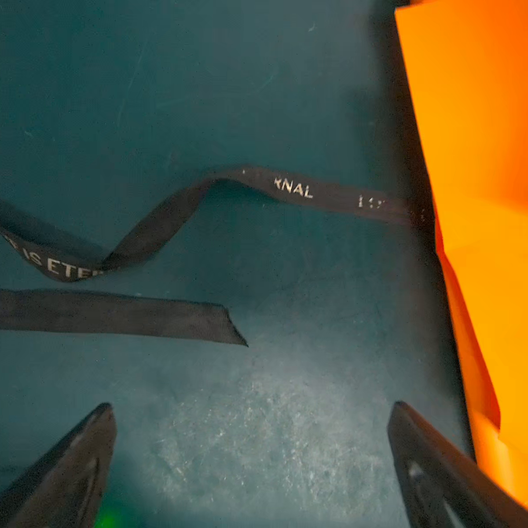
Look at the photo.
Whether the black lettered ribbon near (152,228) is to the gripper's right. no
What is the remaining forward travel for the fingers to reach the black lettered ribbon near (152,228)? about 14.6 centimeters
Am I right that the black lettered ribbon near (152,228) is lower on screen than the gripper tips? no
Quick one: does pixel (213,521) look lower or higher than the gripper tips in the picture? lower
